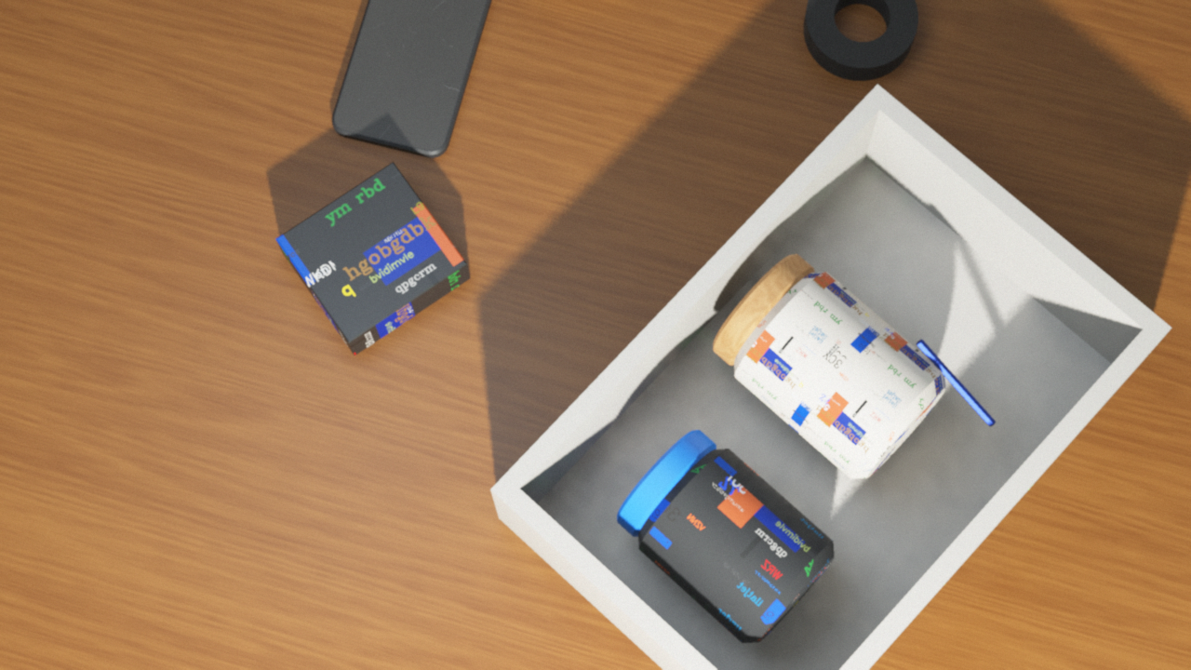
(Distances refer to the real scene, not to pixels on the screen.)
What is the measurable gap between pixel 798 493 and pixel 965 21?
296 millimetres

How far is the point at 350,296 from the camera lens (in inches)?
46.42

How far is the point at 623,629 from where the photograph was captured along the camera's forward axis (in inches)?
44.93

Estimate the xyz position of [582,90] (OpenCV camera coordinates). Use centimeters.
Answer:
(-0.8, -14.0, 124.0)

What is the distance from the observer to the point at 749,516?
3.601 ft

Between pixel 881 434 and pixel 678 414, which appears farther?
pixel 678 414

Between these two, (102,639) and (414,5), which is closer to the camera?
(102,639)

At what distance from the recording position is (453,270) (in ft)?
3.879

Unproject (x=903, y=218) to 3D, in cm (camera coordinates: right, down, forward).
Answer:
(17.2, -6.5, 121.3)

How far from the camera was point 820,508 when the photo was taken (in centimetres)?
116.9

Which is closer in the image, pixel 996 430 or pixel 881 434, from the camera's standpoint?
pixel 881 434

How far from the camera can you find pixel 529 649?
1153 millimetres

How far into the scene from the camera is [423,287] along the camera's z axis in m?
1.180

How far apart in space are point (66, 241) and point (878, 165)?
1.504ft

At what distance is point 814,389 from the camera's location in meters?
1.118

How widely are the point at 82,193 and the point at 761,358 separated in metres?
0.401

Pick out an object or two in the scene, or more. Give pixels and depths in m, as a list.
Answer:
- box (374, 258): 1.185 m

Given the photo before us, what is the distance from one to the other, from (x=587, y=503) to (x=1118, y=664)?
0.965 ft
